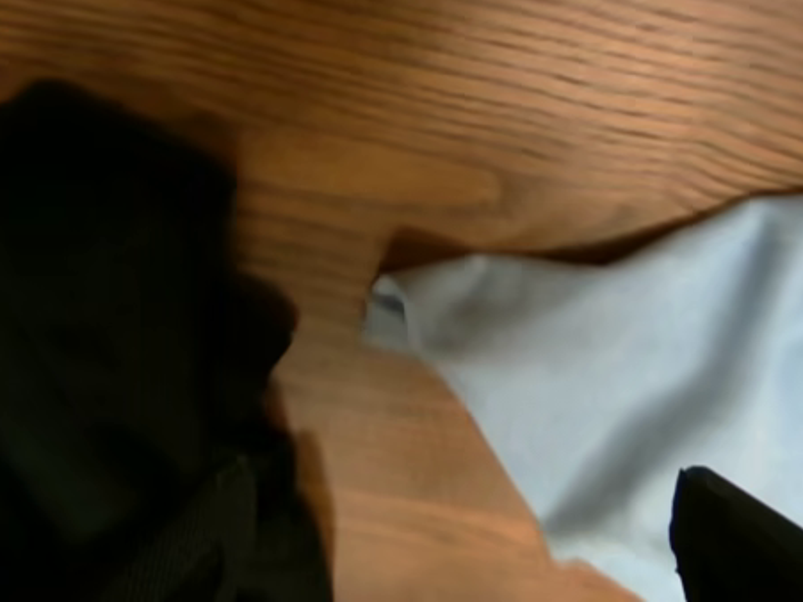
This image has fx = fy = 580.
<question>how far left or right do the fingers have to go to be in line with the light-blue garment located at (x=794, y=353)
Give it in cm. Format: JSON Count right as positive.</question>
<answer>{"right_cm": 10.9}</answer>
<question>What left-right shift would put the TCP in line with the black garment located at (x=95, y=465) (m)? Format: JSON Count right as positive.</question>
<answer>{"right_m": -0.109}</answer>
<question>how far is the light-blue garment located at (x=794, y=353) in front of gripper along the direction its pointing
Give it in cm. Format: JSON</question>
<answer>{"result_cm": 9.0}</answer>
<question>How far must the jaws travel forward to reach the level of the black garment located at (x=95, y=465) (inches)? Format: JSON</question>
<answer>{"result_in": 2.2}</answer>
